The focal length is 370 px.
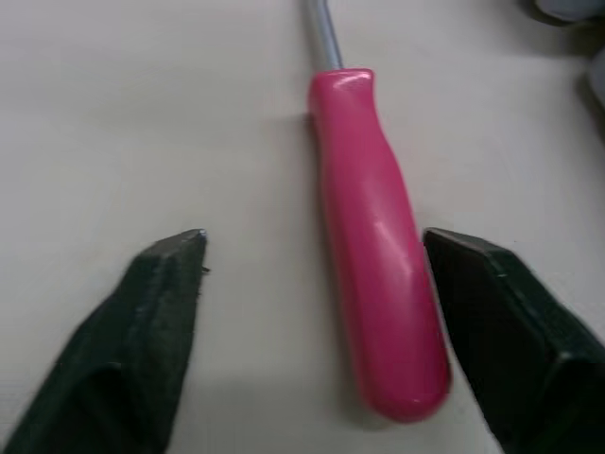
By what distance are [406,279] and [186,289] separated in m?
0.048

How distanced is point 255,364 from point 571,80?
0.129m

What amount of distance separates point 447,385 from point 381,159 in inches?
2.09

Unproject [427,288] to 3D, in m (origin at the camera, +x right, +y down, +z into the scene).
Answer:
(0.028, 0.014, 0.082)

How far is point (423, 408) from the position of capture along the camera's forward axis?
7.3cm

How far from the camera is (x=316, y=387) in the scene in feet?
0.283

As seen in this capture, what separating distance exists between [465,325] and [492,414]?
0.057 feet

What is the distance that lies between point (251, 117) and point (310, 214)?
3.5 centimetres

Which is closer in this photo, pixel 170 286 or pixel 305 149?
pixel 170 286

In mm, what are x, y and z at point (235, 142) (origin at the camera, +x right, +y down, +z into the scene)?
(-19, -24, 108)

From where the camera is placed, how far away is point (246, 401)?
0.085 metres

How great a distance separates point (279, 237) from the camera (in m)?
0.097

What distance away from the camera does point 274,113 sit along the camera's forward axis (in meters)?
0.111

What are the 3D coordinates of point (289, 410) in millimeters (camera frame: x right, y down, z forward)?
(-3, 42, 85)

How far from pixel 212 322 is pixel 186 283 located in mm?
15

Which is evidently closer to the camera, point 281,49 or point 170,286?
point 170,286

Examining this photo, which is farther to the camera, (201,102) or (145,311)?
(201,102)

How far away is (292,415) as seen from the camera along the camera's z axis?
0.084m

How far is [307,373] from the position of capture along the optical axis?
0.286 ft

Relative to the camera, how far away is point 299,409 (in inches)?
3.34

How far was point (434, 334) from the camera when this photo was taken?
0.078 metres
